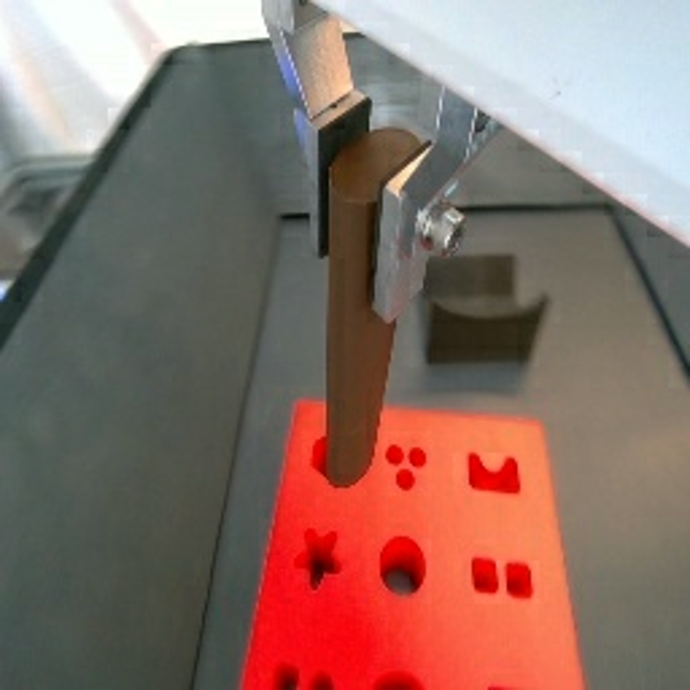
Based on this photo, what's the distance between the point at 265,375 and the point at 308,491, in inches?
Roughly 6.5 inches in a straight line.
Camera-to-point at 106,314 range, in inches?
15.3 inches.
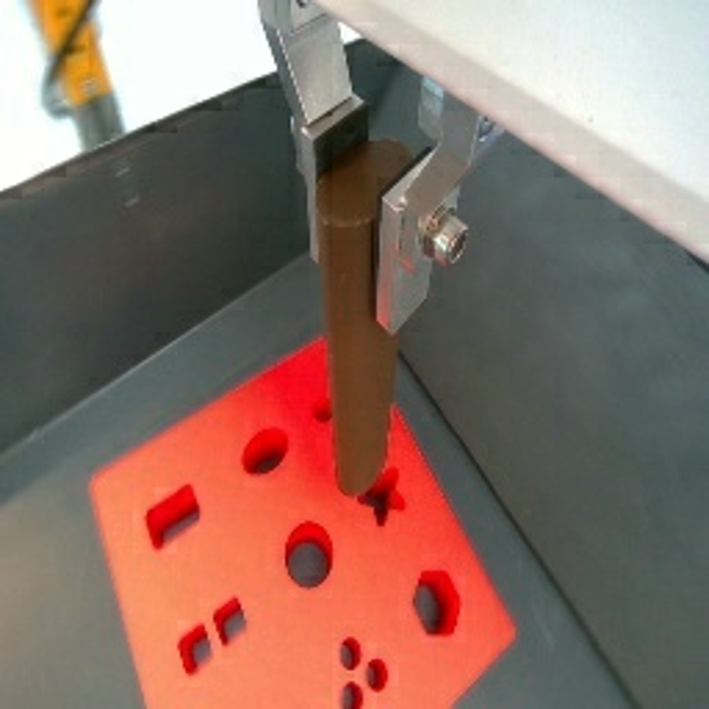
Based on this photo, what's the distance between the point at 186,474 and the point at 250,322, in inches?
Roughly 5.9 inches in a straight line.
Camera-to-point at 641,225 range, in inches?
13.1 inches.
